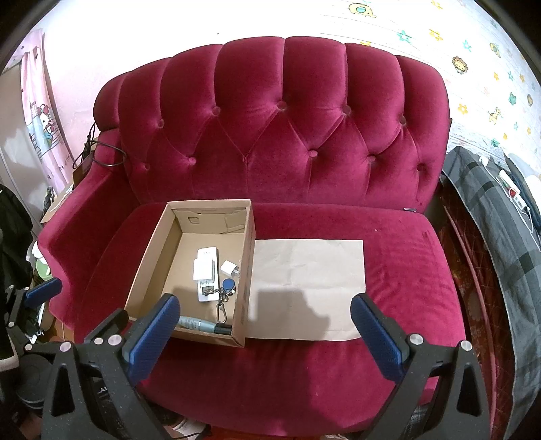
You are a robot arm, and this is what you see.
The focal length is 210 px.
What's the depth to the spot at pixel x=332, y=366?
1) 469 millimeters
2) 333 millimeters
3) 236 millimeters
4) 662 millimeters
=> 2
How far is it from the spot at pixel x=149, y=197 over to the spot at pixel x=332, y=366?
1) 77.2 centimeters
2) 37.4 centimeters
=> 1
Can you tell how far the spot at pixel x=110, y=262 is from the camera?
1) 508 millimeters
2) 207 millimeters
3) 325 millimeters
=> 1
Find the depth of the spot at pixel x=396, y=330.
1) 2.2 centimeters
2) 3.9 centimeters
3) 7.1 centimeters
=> 3
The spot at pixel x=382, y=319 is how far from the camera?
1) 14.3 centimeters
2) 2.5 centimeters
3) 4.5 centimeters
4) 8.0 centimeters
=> 4
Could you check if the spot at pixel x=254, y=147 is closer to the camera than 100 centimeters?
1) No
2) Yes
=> 2
